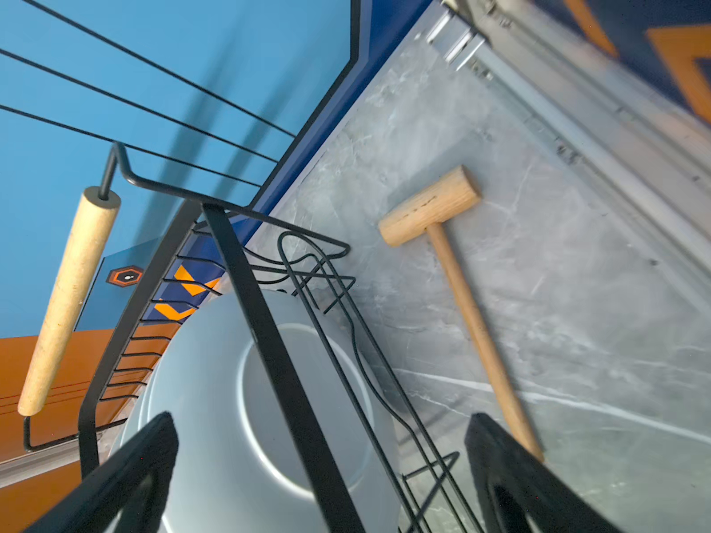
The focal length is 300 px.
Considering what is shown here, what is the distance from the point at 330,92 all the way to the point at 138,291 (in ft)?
0.81

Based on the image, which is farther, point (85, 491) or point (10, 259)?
point (10, 259)

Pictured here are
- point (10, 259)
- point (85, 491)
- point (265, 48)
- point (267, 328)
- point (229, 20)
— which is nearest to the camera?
point (85, 491)

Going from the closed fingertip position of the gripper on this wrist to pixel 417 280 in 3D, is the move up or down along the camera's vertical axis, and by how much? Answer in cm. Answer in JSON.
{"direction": "up", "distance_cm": 3.7}

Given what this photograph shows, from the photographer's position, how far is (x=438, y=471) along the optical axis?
23.7 centimetres

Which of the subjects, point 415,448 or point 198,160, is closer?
point 415,448

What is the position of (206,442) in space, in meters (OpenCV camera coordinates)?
(-0.077, 0.085, 0.150)

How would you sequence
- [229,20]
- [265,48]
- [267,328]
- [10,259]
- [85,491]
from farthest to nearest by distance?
[10,259]
[265,48]
[229,20]
[267,328]
[85,491]

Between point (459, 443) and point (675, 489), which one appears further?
point (459, 443)

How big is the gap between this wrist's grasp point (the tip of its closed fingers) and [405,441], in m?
0.19

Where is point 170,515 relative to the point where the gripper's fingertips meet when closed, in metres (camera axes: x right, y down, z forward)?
(-0.073, 0.058, 0.036)

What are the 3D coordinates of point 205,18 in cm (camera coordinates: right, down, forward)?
(-10.7, -16.6, 19.9)

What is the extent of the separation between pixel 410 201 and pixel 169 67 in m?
0.21

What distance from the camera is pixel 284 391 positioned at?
0.405 feet

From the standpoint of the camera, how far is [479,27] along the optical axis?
25.7 centimetres

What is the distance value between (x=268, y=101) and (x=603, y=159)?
0.26 meters

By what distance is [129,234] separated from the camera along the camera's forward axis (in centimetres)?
31.2

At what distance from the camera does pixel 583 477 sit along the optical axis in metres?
0.19

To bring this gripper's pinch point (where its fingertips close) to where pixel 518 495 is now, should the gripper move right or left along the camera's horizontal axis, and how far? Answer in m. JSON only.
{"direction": "right", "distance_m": 0.050}

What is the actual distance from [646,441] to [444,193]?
0.17 metres

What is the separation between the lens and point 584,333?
0.631 ft

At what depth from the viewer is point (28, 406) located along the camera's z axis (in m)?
0.24

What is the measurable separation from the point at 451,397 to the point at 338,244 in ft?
0.49

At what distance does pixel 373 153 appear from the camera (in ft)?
0.92

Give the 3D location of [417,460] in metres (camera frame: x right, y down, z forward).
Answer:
(0.047, 0.144, 0.247)

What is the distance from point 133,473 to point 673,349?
0.786 feet

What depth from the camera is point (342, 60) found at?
279mm
